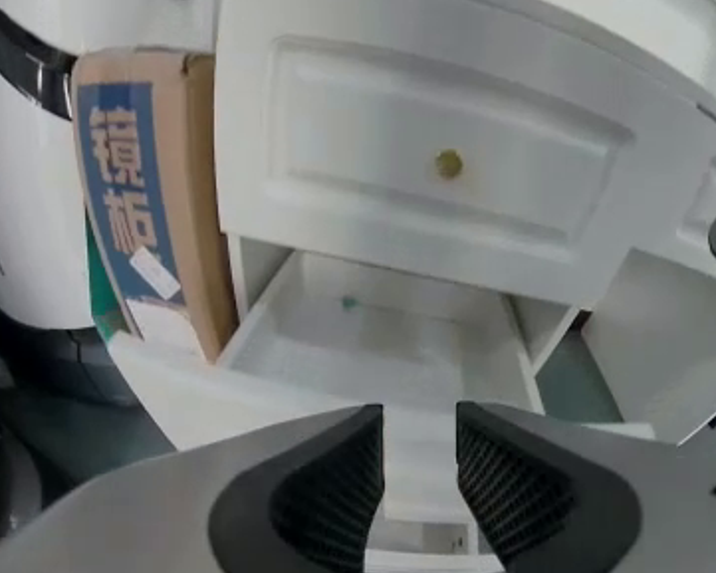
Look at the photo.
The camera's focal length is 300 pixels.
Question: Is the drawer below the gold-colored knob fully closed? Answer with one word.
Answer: No

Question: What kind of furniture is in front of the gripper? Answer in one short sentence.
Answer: It is a white cabinet with drawers.

Question: Distance of the surface at (213,104) from the lens? No need to be exact.
Answer: around 23 cm

Question: Find the distance between the brass knob seen at (449,163) and the surface at (572,359). No need to be exact.
Answer: around 104 cm

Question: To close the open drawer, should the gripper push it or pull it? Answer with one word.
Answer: Push

Question: Of the two, the brass knob seen at (449,163) and the surface at (689,405), which is closest to the camera?
Answer: the brass knob seen at (449,163)

